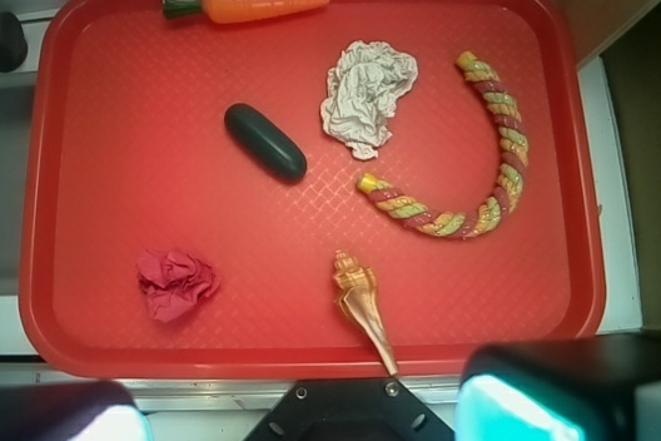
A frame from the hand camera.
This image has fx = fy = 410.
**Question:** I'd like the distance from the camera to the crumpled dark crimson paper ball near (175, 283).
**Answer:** Close to 255 millimetres.

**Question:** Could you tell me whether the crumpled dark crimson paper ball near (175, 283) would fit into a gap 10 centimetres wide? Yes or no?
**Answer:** yes

